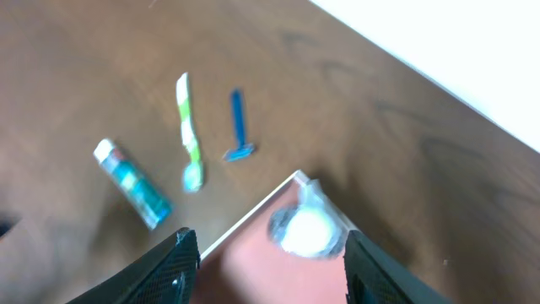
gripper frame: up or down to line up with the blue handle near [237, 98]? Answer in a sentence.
For pointing at the blue handle near [237, 98], the required vertical shift in the gripper's frame is down.
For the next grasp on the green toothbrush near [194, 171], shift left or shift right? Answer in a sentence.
To bring the tool in line with the green toothbrush near [194, 171], nudge it left.
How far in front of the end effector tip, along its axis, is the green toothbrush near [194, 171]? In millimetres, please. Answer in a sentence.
Moving straight along its axis, the tool tip reaches the level of the green toothbrush near [194, 171] after 277 mm.
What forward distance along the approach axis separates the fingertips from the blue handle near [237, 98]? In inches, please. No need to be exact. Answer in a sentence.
Projected onto the approach axis, the distance from the fingertips to the blue handle near [237, 98] comes to 15 in.
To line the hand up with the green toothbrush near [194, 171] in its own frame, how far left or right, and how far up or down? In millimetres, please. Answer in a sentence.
Aligning the claw with the green toothbrush near [194, 171] in the gripper frame takes 108 mm left and 122 mm down.
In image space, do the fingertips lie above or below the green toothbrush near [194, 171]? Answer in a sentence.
In the photo, the fingertips are below the green toothbrush near [194, 171].
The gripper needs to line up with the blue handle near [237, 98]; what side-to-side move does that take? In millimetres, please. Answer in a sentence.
In the left-right direction, the blue handle near [237, 98] is displaced from the claw by 51 mm left.
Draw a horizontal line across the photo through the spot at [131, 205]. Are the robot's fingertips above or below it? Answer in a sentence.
In the photo, the robot's fingertips are below the spot at [131, 205].
